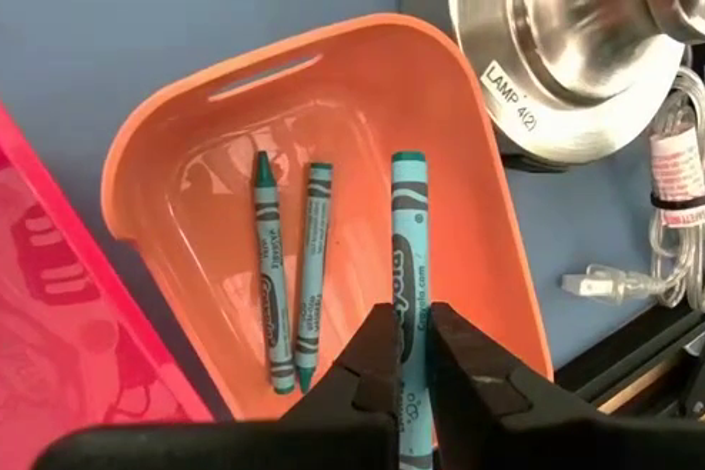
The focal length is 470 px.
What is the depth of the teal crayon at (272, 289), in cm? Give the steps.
True span ≈ 9.2 cm
Endpoints: (260, 151), (282, 393)
Span in the image = √((282 − 260)² + (393 − 151)²) = 243 px
Depth = focal length × true span ÷ span in the image = 470 × 9.2 ÷ 243 = 17.8 cm
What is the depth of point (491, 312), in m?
0.179
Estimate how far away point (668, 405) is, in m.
0.288
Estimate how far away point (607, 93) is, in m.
0.179
